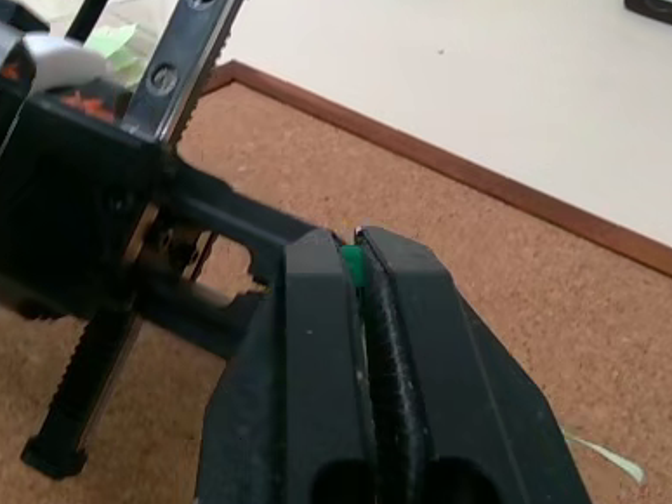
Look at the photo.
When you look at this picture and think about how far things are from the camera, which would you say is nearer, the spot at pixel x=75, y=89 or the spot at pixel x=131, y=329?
The spot at pixel x=75, y=89
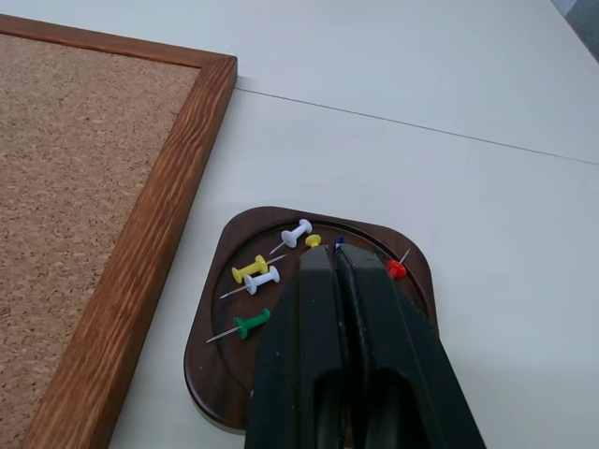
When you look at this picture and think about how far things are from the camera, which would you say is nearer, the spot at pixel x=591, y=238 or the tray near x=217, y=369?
The tray near x=217, y=369
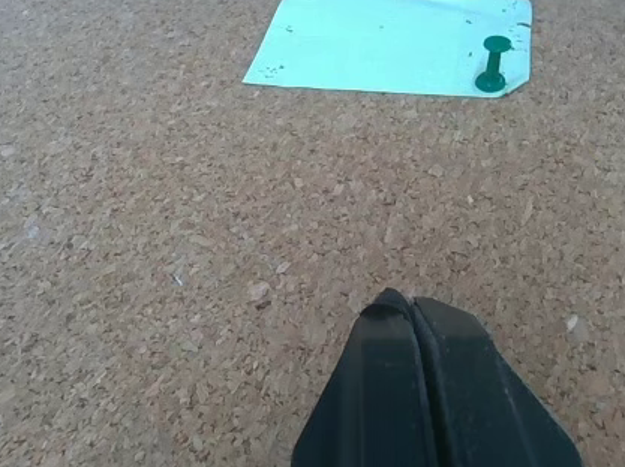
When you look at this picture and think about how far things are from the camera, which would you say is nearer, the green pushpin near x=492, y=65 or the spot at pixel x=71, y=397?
The spot at pixel x=71, y=397
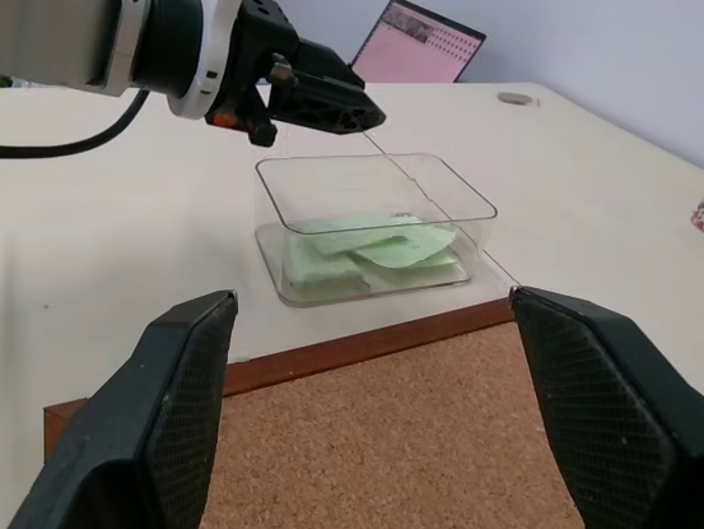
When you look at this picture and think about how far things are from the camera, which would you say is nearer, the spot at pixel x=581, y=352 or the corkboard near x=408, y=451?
The spot at pixel x=581, y=352
